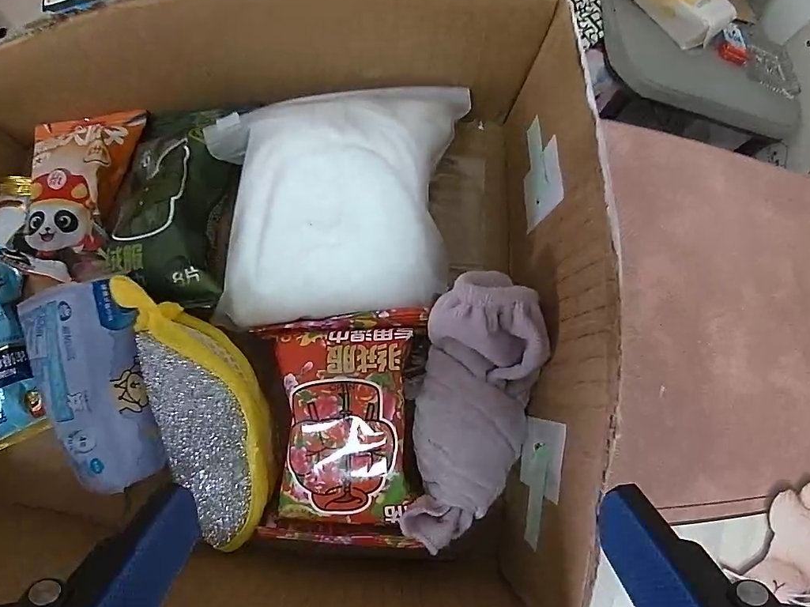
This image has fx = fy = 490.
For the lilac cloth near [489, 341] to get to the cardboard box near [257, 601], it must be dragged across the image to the left.
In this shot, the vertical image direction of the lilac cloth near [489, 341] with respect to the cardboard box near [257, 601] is up.
